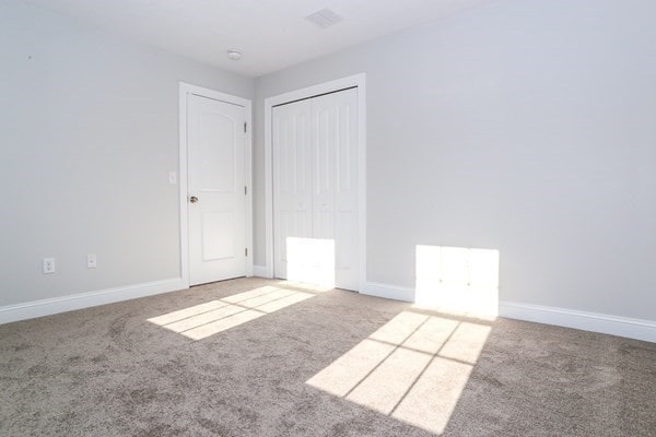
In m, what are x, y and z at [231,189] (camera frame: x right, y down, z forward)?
(-1.18, -0.35, 4.39)

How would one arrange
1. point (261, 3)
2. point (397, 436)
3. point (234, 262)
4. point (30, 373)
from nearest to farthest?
point (397, 436) < point (30, 373) < point (261, 3) < point (234, 262)

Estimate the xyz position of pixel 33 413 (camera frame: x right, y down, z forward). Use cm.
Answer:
(-127, 84, 155)

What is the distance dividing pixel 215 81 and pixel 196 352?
3.16m

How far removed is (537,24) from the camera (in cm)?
267

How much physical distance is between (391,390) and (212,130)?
11.4 ft

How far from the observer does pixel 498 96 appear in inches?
112

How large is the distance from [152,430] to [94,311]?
6.81 feet

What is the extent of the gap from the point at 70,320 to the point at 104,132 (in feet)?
5.42

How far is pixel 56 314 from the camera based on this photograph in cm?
299

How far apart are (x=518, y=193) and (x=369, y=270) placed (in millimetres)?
1523

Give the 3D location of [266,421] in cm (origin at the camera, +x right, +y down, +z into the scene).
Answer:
(-25, 84, 149)

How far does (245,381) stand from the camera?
183 cm

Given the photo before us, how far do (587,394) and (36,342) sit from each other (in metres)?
3.20

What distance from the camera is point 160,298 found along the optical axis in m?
3.49

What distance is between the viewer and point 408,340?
2.40 metres

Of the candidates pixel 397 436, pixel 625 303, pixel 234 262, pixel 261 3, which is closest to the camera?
pixel 397 436

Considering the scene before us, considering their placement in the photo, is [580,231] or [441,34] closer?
[580,231]

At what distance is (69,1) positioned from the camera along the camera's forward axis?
9.30 feet

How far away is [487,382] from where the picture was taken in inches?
70.6

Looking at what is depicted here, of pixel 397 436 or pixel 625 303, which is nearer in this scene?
pixel 397 436

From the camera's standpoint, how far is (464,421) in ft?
4.85
